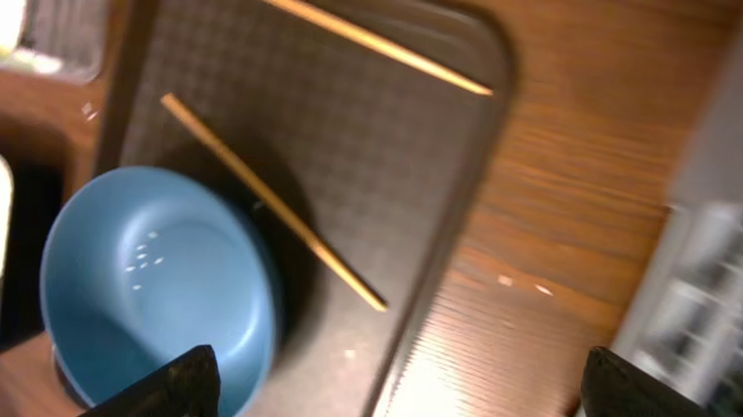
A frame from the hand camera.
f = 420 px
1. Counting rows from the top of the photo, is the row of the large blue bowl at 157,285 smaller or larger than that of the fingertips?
smaller
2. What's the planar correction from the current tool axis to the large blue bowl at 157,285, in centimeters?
21.3 cm to the left / 11.8 cm down
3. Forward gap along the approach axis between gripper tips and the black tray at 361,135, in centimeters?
around 22.8 cm
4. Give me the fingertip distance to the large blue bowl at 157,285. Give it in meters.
around 0.333 m
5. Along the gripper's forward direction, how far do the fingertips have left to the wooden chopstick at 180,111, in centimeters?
around 27.1 cm
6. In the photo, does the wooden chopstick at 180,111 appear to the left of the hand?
yes
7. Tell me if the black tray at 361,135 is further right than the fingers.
no
